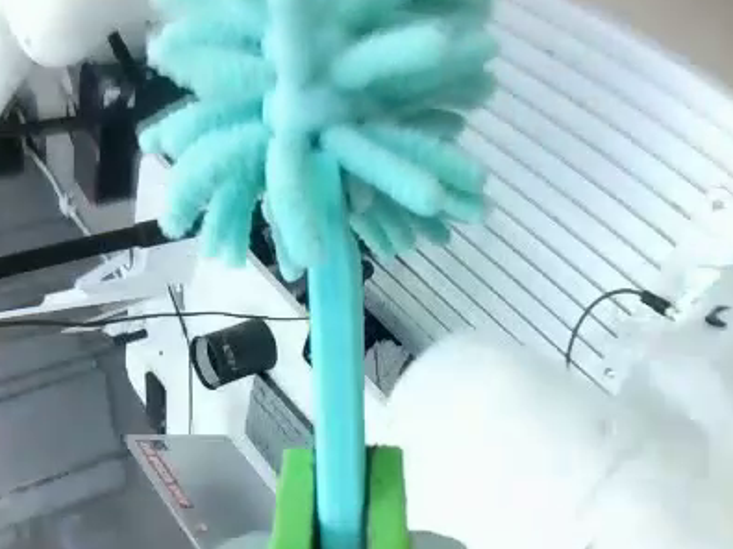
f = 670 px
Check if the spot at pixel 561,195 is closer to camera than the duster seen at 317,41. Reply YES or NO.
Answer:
NO
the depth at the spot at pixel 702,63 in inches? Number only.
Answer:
15.9
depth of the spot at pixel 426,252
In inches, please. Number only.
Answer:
32.4
